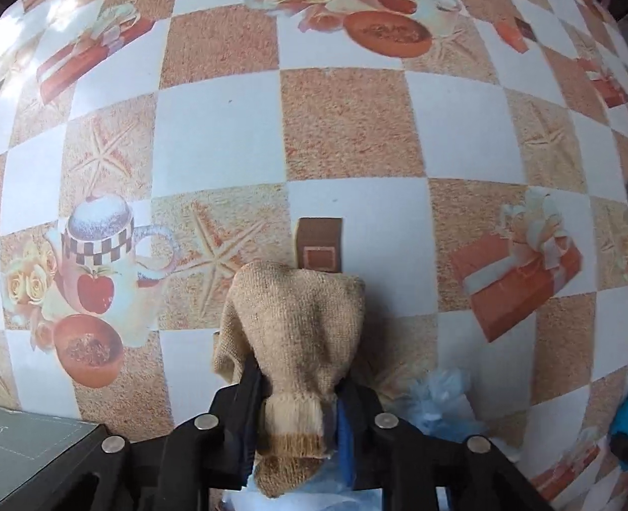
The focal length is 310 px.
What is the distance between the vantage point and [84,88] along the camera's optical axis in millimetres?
133

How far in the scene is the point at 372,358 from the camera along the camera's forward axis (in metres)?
0.132

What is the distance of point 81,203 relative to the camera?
130mm

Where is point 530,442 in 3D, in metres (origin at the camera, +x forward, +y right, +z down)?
(0.132, 0.139, 0.110)

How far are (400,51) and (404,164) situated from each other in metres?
0.072

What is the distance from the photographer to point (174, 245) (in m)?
0.131

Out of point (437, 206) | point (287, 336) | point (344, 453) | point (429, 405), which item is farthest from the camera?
point (437, 206)

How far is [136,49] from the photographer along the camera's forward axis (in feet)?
0.444

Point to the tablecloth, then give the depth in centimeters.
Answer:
[221,122], 13.5 centimeters

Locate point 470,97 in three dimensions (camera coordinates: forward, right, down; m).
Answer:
(0.141, 0.088, -0.090)

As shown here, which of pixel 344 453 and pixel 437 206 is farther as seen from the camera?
pixel 437 206

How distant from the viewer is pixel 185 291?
0.426 ft

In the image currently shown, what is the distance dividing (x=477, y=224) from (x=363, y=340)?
79 mm

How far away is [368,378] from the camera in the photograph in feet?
0.430

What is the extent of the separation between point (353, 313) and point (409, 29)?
166 mm

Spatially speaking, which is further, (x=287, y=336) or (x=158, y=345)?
(x=158, y=345)

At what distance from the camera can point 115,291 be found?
0.128 meters

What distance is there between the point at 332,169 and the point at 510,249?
9.9 cm
